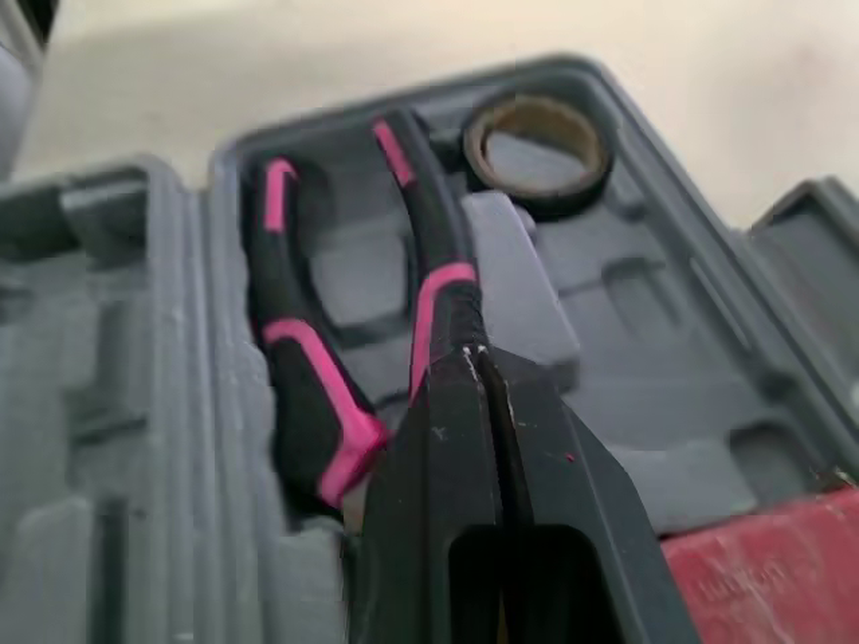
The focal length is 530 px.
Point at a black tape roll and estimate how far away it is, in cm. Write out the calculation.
Position in the image: (546, 121)
Edges: (469, 120), (603, 186)
Size in the image = sqrt((603 - 469)^2 + (186 - 120)^2) = 149 px
Real size ≈ 4.3 cm
Depth = focal length * real size / size in the image = 530 * 4.3 / 149 = 15.3 cm
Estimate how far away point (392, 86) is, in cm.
18.2
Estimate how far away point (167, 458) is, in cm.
10.2
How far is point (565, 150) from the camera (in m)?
0.148
